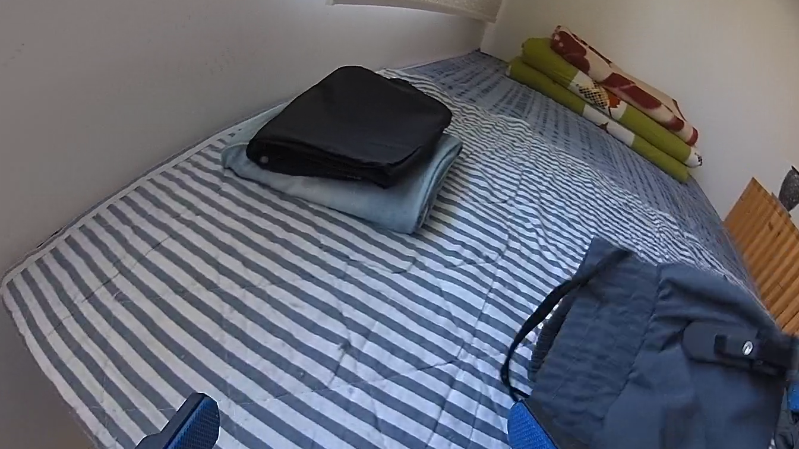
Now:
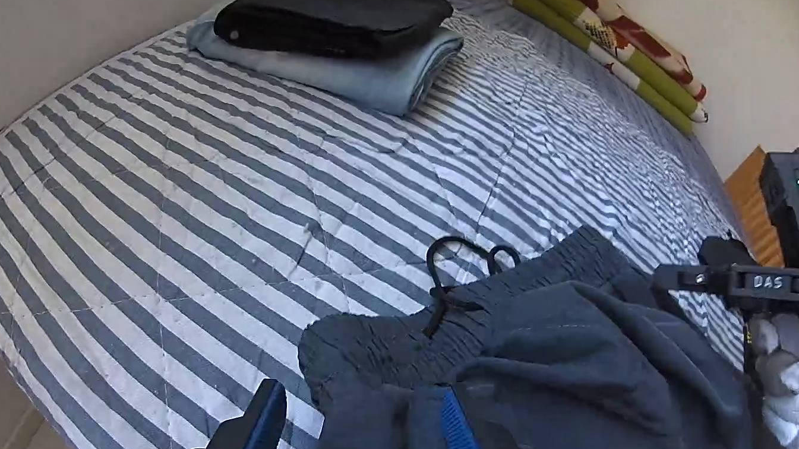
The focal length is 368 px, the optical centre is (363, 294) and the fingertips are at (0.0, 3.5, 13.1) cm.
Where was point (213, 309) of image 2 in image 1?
[274, 411]
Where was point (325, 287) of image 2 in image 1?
[356, 392]
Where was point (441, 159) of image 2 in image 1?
[444, 273]
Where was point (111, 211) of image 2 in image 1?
[180, 327]
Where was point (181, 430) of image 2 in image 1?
out of view
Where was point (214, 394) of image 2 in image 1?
out of view
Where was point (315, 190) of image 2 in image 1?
[344, 313]
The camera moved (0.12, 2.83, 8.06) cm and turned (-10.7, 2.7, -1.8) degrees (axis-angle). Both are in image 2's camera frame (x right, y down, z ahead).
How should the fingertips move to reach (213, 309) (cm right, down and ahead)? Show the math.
In image 1: (274, 411)
Lens distortion: small
Without the rotation = (274, 411) rotated by (10.7, -2.7, 1.8) degrees = (257, 337)
Shift in x = 257 − 213 = 44 px
Pixels from centre = 257 − 363 = -106 px
Depth = (focal length × move right − pixels from centre × move ahead) / shift = (368 × 0.12 − (-106) × 8.06) / 44 = (44.16 − (-854.36)) / 44 = 898.52 / 44 = 20.4 cm
Right of the camera ≈ -8.9 cm
Down from the camera ≈ 0.9 cm
Offset = (right, down, depth) − fingertips = (-8.9, 0.9, 20.4) − (0.0, 3.5, 13.1) = (-8.9, -2.6, 7.3) cm
Would closing now pinch that exact spot? no
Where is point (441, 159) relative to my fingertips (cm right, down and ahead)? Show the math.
In image 1: (444, 273)
Lens distortion: too large to triangulate
Depth ≈ 32.6 cm
Right of the camera ≈ 7.3 cm
Down from the camera ≈ -12.8 cm
Offset = (right, down, depth) − fingertips = (7.3, -12.8, 32.6) − (0.0, 3.5, 13.1) = (7.3, -16.3, 19.5) cm
Would closing now pinch that exact spot? no
